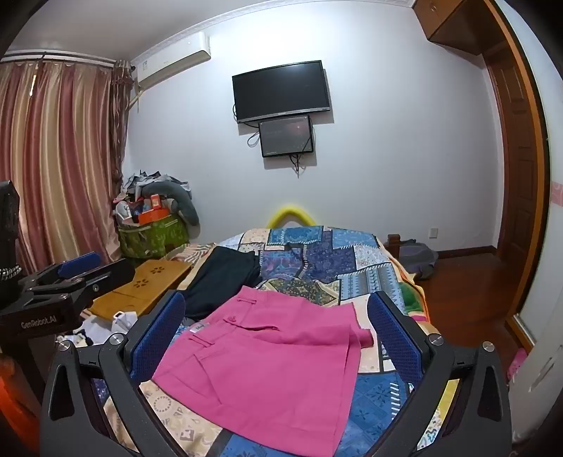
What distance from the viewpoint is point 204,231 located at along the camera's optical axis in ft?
6.607

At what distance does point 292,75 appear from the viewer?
4.409 ft

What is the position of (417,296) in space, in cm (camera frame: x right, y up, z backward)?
(38.1, -16.8, -47.4)

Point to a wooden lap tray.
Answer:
(141, 288)

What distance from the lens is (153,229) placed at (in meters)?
1.582

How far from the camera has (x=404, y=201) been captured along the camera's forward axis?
1.538m

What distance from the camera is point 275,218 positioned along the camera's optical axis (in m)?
1.801

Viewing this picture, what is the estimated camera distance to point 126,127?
177.9 cm

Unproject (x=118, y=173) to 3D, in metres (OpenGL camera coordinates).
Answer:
(-1.631, 0.621, -1.776)

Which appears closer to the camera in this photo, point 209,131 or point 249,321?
point 249,321

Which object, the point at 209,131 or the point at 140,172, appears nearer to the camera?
the point at 209,131

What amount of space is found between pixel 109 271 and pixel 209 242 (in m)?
1.984

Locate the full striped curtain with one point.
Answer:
(60, 158)

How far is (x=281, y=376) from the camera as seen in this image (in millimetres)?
278

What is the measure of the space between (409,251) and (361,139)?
947mm

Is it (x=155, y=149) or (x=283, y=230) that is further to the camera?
(x=155, y=149)

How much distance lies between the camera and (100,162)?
1521mm

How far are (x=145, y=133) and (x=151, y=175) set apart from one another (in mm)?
481

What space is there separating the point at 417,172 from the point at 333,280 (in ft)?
4.466
